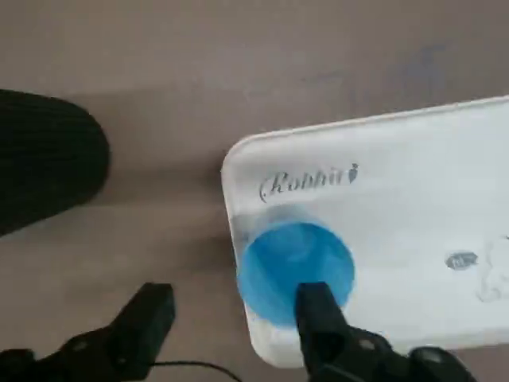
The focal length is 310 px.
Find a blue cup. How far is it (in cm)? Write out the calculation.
Location: (269, 282)
Opposite edges: (240, 292), (347, 247)
Apparent span = √((347 − 240)² + (292 − 247)²) = 116 px
Actual span ≈ 7.8 cm
Depth = focal length × actual span ÷ apparent span = 310 × 7.8 ÷ 116 = 20.8 cm
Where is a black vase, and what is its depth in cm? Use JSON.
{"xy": [53, 145], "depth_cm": 19.7}
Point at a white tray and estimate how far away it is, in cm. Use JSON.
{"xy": [421, 216], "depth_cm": 27.0}
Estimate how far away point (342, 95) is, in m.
0.252
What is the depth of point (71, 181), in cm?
21.7
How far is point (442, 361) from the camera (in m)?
0.084
